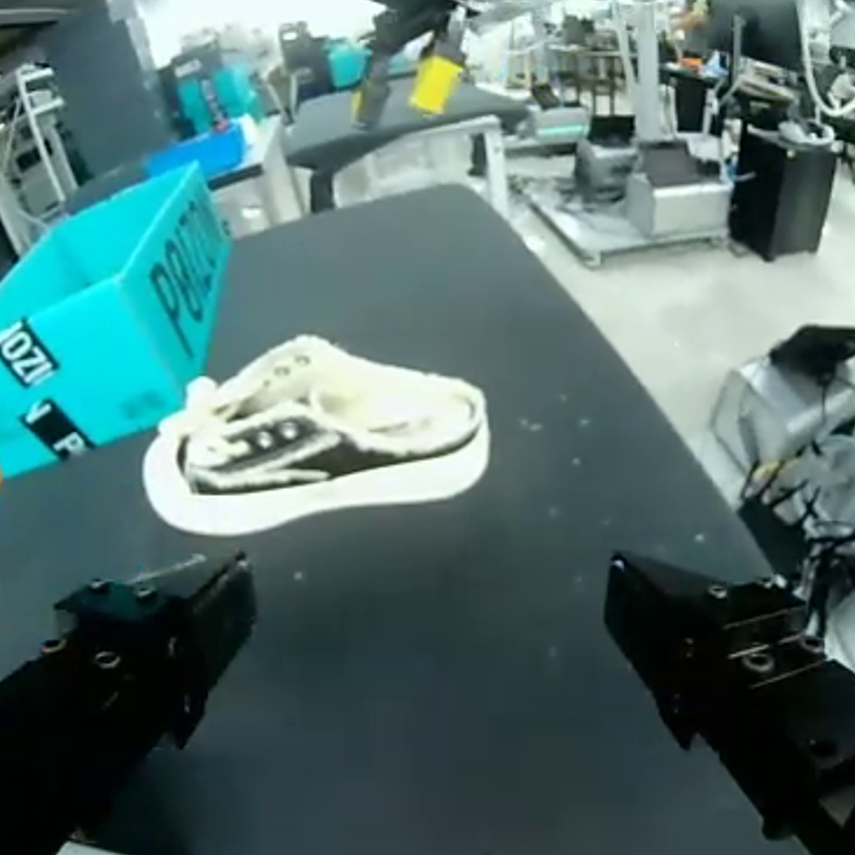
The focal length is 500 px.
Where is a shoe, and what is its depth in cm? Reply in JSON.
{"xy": [316, 428], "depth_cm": 27.9}
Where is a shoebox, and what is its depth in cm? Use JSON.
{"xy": [82, 346], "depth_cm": 35.7}
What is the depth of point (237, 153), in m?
1.287
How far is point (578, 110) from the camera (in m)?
2.775
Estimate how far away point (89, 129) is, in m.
1.279
